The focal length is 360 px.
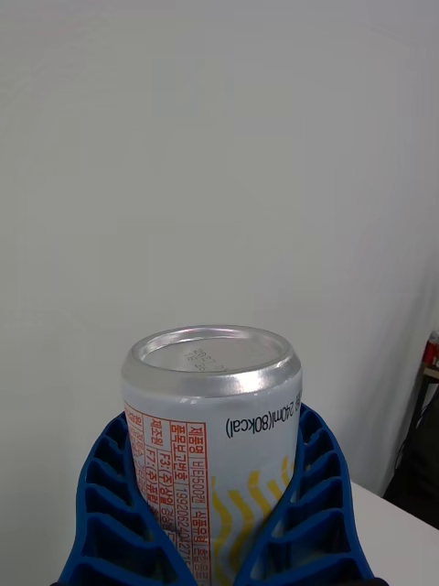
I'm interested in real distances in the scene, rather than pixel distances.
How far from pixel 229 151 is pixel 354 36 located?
0.211m

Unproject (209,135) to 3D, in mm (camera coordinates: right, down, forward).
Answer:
(-6, -125, 281)

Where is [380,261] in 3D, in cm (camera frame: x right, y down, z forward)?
(26.3, -5.4, 58.2)

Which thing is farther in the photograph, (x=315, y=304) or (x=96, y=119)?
(x=315, y=304)

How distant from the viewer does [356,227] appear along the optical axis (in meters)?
0.492

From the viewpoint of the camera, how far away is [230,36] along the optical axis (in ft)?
0.880

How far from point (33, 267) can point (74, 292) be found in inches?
1.24

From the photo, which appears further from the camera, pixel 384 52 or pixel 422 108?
pixel 422 108

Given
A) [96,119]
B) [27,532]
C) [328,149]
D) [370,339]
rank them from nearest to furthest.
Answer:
1. [96,119]
2. [27,532]
3. [328,149]
4. [370,339]

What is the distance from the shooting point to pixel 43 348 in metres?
0.229

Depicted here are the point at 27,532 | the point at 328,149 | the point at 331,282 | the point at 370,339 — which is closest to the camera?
the point at 27,532

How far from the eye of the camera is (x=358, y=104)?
1.349ft

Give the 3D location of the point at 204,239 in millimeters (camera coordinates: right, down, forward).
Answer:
(-12, -47, 305)

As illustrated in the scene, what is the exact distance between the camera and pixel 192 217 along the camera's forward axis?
0.290 metres

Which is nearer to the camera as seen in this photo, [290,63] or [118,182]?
[118,182]

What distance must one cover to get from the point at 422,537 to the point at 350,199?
56.5 cm

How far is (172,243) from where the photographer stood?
0.283 meters

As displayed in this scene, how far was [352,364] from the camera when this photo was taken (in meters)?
0.613

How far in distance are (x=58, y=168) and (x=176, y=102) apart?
100 millimetres

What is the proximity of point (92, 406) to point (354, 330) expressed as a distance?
0.441m

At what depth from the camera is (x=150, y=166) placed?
0.252m

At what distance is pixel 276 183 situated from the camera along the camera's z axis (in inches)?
13.74

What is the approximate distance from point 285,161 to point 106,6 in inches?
7.78
